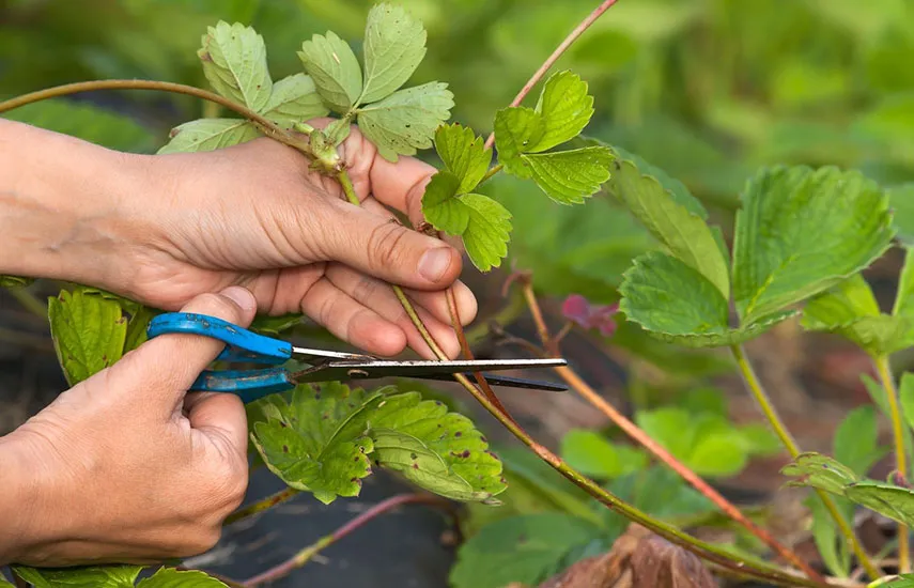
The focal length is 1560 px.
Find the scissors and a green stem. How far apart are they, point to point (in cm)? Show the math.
Scissors: pixel (320, 360), depth ≈ 64.3 cm
Green stem: pixel (794, 452), depth ≈ 69.3 cm
Difference across the image ≈ 21.0 cm
Depth difference = 69.3 − 64.3 = 5.0 cm
Straight-line distance = √(difference across the image² + depth difference²) = √(21.0² + 5.0²) = 21.6 cm
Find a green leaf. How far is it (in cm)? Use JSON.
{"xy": [681, 305], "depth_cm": 67.2}
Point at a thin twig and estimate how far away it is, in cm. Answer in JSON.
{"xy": [653, 444], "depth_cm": 68.8}
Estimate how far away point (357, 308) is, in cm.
68.7
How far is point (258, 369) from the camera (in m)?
0.664
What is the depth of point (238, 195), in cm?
64.8
